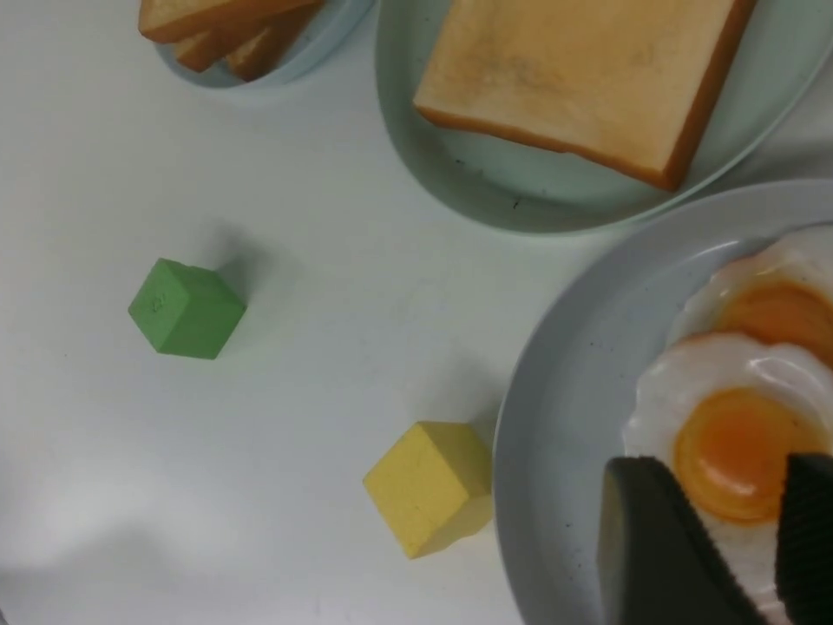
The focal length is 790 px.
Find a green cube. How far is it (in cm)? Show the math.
Location: (185, 309)
Edge pixels: (142, 286), (228, 336)
Apparent span = √((228 − 142)² + (336 − 286)²) = 99 px
True span ≈ 4.8 cm
Depth = focal length × true span / apparent span = 790 × 4.8 / 99 = 38.3 cm
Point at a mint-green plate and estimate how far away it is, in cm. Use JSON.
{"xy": [528, 189], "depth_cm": 30.8}
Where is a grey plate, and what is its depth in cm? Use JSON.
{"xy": [597, 341], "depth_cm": 28.0}
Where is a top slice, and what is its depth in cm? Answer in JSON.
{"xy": [582, 76], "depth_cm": 28.1}
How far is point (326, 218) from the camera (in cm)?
37.2
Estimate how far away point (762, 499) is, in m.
0.23
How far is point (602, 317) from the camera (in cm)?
27.8
